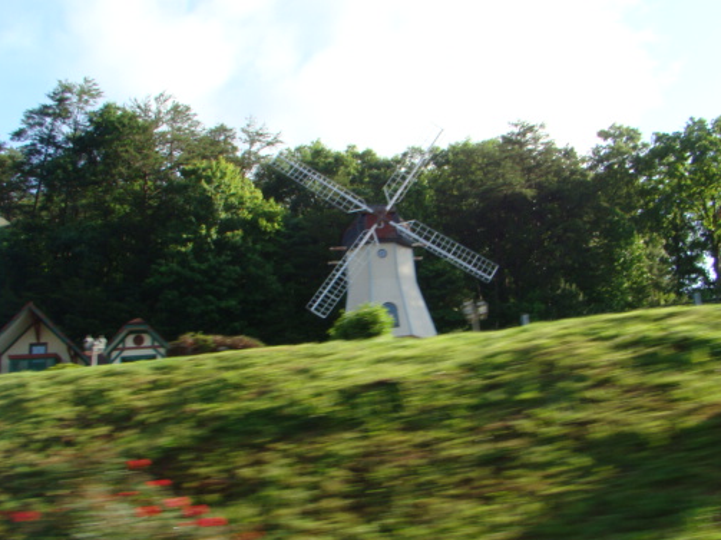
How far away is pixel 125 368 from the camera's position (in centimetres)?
788

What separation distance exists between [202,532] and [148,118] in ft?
187

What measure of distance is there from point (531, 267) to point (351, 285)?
53.8ft

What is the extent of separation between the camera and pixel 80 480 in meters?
5.48

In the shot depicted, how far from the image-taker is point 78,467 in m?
5.73

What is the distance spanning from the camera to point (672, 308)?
279 inches

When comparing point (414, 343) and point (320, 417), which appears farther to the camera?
point (414, 343)

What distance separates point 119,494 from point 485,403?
2.54m

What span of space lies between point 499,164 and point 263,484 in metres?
46.6

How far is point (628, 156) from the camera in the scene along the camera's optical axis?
49.6 meters

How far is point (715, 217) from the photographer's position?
47.5 m

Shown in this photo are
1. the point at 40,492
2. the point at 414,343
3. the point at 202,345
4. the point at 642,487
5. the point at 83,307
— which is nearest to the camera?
the point at 642,487

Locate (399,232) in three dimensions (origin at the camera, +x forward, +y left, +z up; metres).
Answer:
(38.98, -1.93, 1.85)

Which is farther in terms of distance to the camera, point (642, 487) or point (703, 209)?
point (703, 209)

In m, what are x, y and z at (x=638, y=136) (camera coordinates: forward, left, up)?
(49.94, -17.83, 8.54)

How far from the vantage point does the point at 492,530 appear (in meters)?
4.27

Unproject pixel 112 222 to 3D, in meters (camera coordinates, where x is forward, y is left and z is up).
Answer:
(50.74, 15.93, 3.04)

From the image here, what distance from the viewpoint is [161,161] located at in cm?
5438

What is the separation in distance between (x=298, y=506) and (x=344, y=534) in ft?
1.56

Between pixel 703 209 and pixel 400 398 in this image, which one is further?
pixel 703 209

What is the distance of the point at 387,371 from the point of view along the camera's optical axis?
21.0 feet

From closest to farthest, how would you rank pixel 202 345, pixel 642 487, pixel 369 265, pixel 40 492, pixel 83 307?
pixel 642 487 < pixel 40 492 < pixel 202 345 < pixel 369 265 < pixel 83 307

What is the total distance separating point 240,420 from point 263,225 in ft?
139
